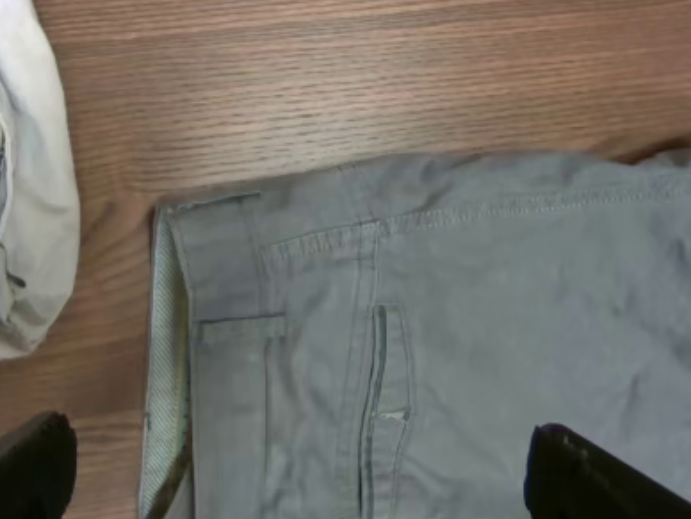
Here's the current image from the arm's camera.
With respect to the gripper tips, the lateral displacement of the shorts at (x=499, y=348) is 0.12 m to the right.
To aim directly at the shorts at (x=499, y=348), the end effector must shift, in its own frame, down.
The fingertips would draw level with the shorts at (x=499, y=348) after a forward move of 0.23 m.
